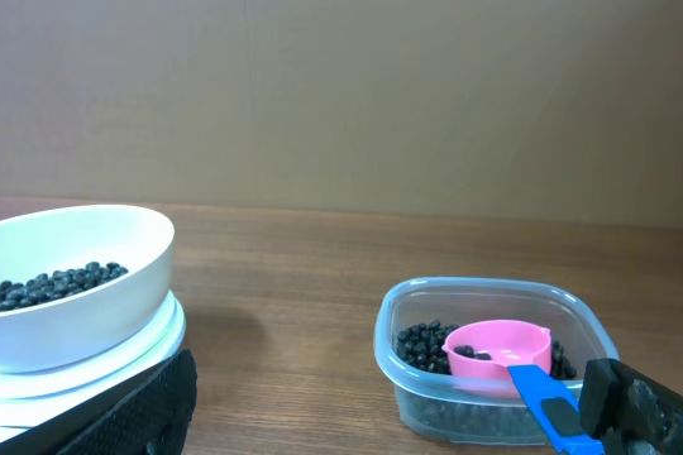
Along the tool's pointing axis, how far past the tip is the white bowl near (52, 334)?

About 0.130 m

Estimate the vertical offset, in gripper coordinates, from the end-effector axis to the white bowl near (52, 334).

0.096 m down

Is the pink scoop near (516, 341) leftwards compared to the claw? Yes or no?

No

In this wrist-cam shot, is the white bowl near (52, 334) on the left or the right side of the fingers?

Left

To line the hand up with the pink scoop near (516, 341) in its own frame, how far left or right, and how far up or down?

0.093 m right and 0.143 m down

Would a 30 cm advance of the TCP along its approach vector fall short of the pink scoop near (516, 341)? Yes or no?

No

